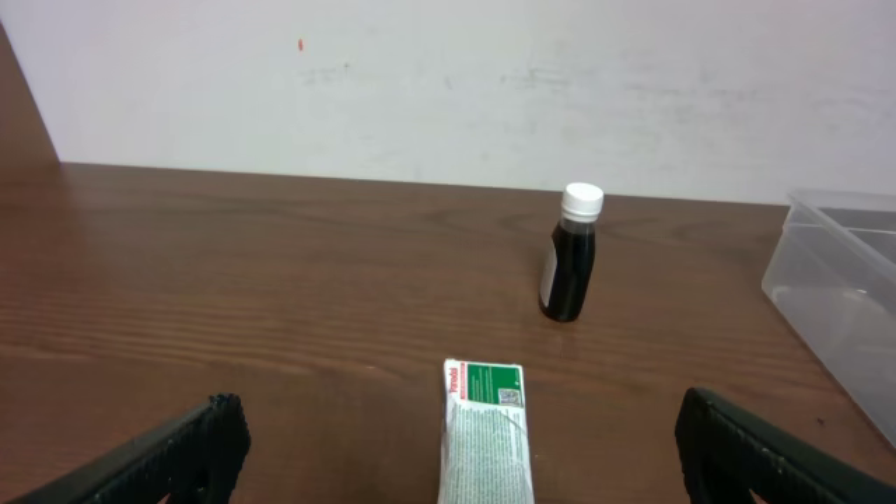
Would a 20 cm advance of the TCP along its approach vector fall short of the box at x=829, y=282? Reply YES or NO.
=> YES
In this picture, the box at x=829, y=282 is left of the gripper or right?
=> right
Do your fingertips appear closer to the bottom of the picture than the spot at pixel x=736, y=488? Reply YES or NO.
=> NO
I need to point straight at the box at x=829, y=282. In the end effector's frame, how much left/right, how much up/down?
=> 30.0 cm right / 10.5 cm down
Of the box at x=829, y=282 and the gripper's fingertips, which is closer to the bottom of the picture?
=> the gripper's fingertips
